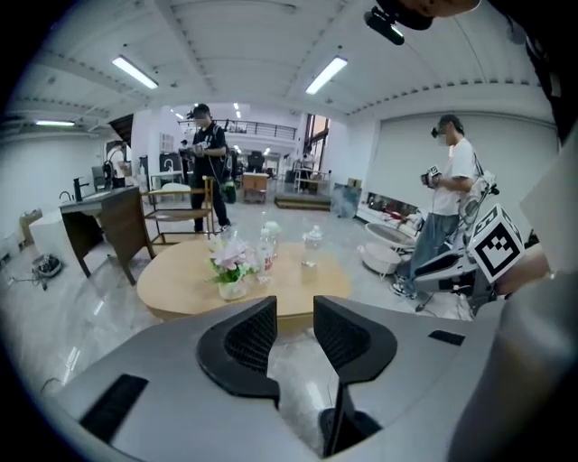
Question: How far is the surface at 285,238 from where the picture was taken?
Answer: 1.84 metres

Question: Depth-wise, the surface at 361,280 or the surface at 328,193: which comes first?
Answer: the surface at 361,280

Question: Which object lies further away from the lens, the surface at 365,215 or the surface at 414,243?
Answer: the surface at 365,215

